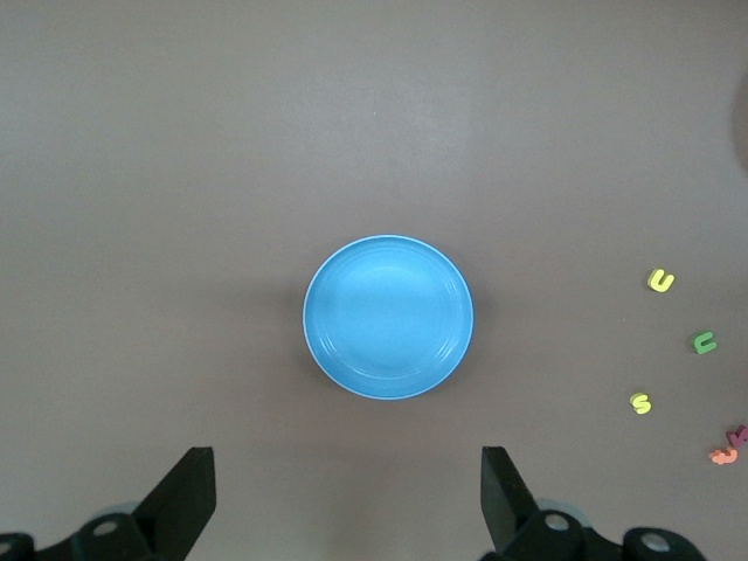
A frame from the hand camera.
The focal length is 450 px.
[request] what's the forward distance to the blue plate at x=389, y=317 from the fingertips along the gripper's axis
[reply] Something like 38.0 cm.
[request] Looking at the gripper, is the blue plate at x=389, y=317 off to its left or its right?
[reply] Right, judging by the image.
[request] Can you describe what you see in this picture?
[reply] A round blue plate sits on a plain grey-brown surface, with a few small colourful letter-shaped pieces off to the right and my two black gripper fingers at the bottom edge.
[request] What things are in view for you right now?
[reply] A plate, small colourful letter-shaped pieces, and gripper fingers.
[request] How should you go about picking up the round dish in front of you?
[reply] Grip it gently by the rim and keep it level as you lift.
